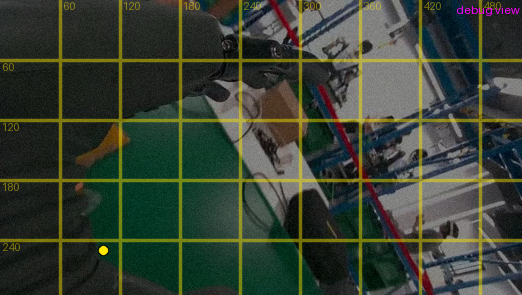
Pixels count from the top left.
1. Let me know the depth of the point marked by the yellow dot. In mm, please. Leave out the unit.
350
